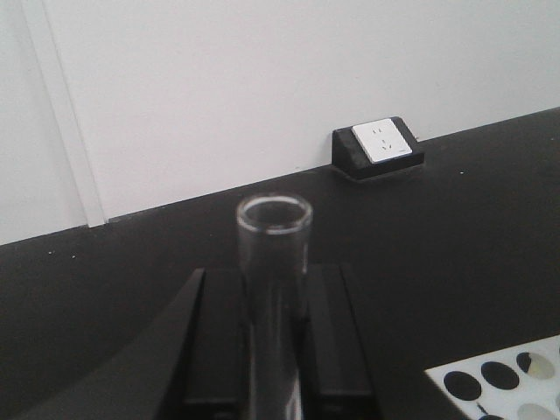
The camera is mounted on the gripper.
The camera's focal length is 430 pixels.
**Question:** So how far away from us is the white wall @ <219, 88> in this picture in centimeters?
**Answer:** 69 centimetres

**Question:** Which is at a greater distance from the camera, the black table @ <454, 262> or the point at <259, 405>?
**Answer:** the black table @ <454, 262>

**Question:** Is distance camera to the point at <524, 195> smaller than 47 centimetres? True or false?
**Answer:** false

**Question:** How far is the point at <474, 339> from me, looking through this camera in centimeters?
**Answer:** 44 centimetres

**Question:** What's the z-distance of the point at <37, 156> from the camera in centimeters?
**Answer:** 62 centimetres

